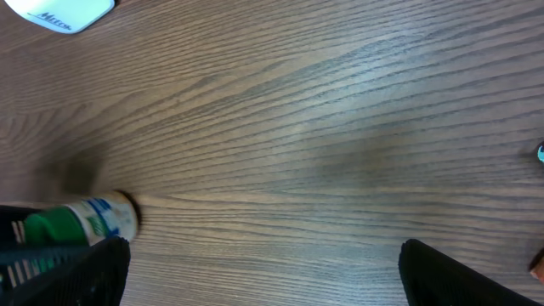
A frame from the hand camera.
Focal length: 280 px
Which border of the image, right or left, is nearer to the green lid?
left
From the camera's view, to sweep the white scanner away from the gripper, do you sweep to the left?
yes
